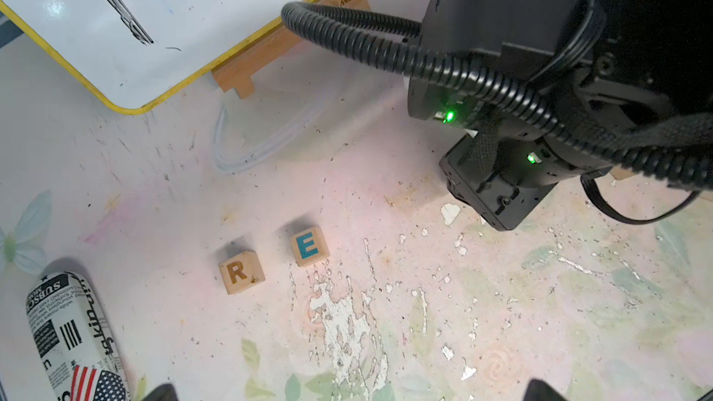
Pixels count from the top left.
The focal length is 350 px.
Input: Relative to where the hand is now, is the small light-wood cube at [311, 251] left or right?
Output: From what I can see, left.
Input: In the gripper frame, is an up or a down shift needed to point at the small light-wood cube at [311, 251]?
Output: Go down.
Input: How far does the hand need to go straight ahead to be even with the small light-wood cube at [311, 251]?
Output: Around 20.5cm forward.
